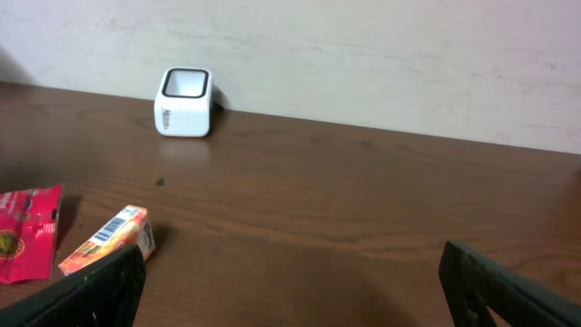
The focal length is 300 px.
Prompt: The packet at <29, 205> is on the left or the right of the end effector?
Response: Left

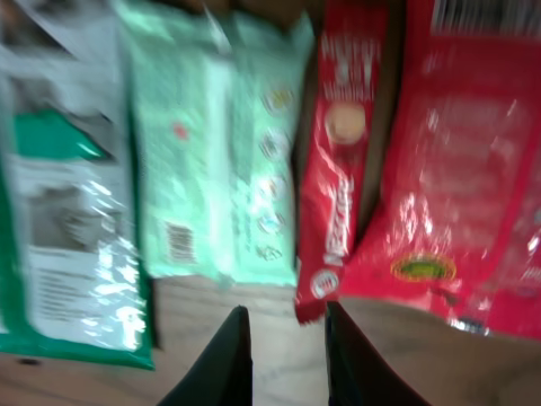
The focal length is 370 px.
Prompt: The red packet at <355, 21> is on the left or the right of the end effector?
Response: Right

